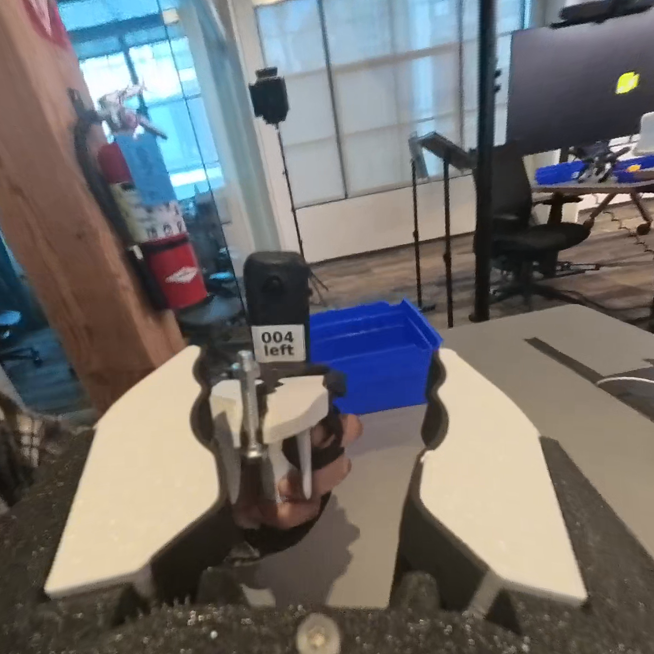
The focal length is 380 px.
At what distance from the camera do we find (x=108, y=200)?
692 mm

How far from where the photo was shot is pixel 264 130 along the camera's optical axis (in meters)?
4.648

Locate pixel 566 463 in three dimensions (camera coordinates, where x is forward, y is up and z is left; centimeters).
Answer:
(7.9, -3.0, -5.1)

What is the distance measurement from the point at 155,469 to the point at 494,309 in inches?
113.78

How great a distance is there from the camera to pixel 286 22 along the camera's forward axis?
457.8 cm

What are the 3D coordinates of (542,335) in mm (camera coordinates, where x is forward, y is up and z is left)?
(705, -22, -393)

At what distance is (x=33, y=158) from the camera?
639mm

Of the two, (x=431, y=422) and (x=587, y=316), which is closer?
(x=431, y=422)

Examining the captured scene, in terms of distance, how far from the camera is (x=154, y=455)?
7.7 cm

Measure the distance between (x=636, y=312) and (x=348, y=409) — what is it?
2616 millimetres

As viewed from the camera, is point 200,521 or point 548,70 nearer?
point 200,521

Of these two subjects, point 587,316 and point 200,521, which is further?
point 587,316

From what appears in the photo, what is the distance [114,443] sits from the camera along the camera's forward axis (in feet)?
0.263

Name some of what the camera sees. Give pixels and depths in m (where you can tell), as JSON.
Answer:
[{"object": "blue bin", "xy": [373, 354]}, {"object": "bolt", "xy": [248, 408], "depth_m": 0.144}]

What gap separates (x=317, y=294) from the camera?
4011 mm

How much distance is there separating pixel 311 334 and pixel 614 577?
661 mm

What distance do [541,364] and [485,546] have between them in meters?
0.630

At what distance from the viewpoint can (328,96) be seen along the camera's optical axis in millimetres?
4863
